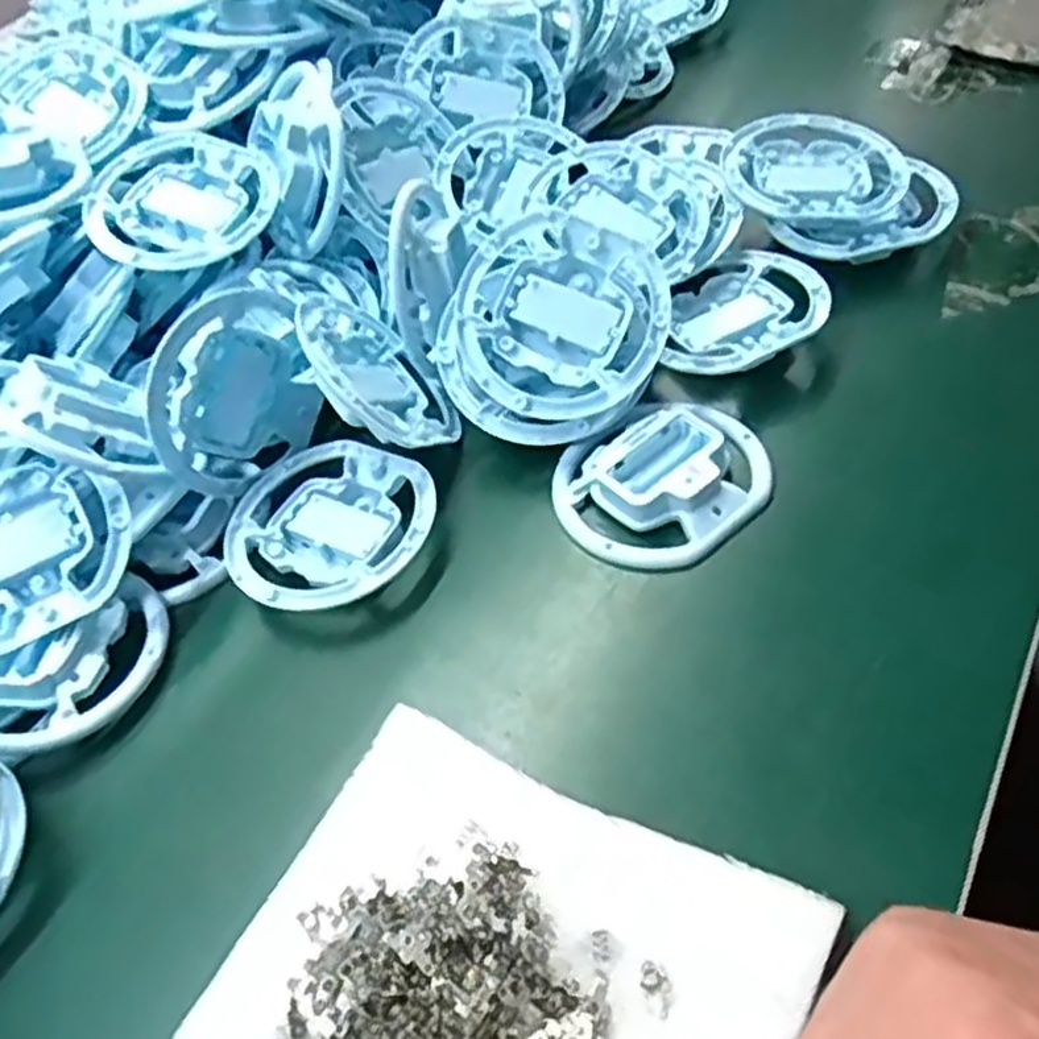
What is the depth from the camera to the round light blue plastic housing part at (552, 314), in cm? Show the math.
Edge pixels: (603, 228), (501, 440)
True size parallel to the image plane ≈ 11.8 cm
Size in pixels = √((603 − 501)² + (440 − 228)²) = 235 px
Focal length ≈ 900 px
Distance from the camera = focal length × true size / size in pixels = 900 × 11.8 / 235 = 45.2 cm
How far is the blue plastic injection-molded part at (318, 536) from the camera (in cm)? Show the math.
Edge pixels: (226, 527), (433, 525)
True size parallel to the image plane ≈ 10.3 cm
Size in pixels = √((433 − 226)² + (527 − 525)²) = 207 px
Distance from the camera = focal length × true size / size in pixels = 900 × 10.3 / 207 = 44.8 cm
